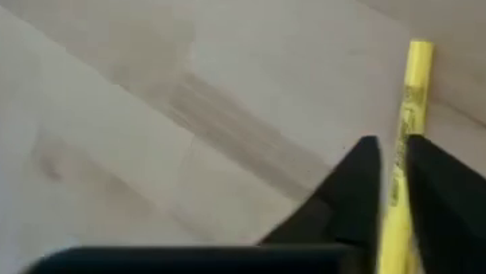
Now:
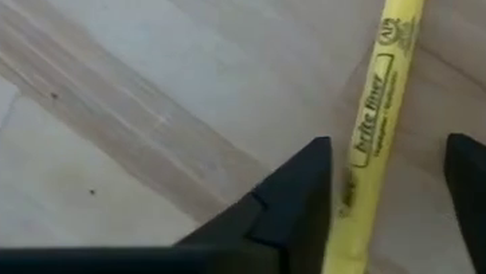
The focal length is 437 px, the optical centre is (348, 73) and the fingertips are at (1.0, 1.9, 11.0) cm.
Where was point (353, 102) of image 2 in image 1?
[394, 137]
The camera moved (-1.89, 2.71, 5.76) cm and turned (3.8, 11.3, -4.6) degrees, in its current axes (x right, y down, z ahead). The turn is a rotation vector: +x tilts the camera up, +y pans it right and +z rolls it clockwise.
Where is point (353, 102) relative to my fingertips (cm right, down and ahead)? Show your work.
In image 1: (394, 137)
Lens distortion: small
Corrected for the turn = (394, 137) rotated by (-3.8, -11.3, 4.6) degrees = (301, 167)
Parallax in y = 167 - 102 = 65 px
Pixels from centre = 167 - 73 = 94 px
Depth = (focal length · move down - pixels from centre · move ahead) / parallax = (437 · 2.71 - 94 · 5.76) / 65 = (1184.27 - 541.44) / 65 = 642.83 / 65 = 9.9 cm
Right of the camera = (x - centre x) · depth / focal length = (353 - 348) · 9.9 / 437 = 0.1 cm
Down from the camera = (y - centre y) · depth / focal length = (102 - 73) · 9.9 / 437 = 0.7 cm
Offset = (right, down, depth) - fingertips = (0.1, 0.7, 9.9) - (1.0, 1.9, 11.0) = (-0.9, -1.2, -1.1) cm
Is that point where the fingertips would close? maybe
